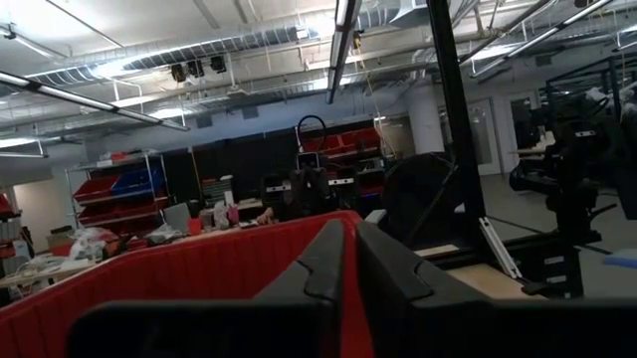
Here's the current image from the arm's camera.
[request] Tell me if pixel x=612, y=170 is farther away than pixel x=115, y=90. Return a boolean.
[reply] false
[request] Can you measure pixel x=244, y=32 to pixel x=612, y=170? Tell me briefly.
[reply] Around 391 cm.
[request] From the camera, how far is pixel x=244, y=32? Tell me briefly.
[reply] Close to 382 cm.
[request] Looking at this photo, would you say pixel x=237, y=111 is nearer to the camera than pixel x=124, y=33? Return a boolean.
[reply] false
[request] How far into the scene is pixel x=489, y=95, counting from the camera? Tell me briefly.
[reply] 521 cm.
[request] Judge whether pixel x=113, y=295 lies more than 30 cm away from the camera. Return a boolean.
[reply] true
